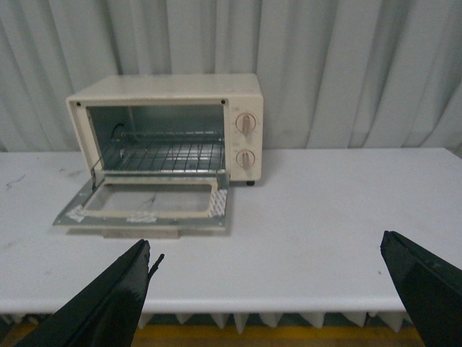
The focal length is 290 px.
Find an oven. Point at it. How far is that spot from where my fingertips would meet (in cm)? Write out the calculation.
Where the fingertips would meet: pixel (254, 241), depth ≈ 10.0 cm
Oven: pixel (166, 140), depth ≈ 72.8 cm
Ahead = object depth - fingertip depth = 72.8 - 10.0 = 62.8 cm
Right of the fingertips ≈ -17.3 cm
Down from the fingertips ≈ -11.4 cm
Distance = √(ahead² + right² + down²) = √(62.8² + (-17.3)² + (-11.4)²) = 66.1 cm
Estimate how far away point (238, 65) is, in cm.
66.6
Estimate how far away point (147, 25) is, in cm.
62.9
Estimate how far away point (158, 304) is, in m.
0.375
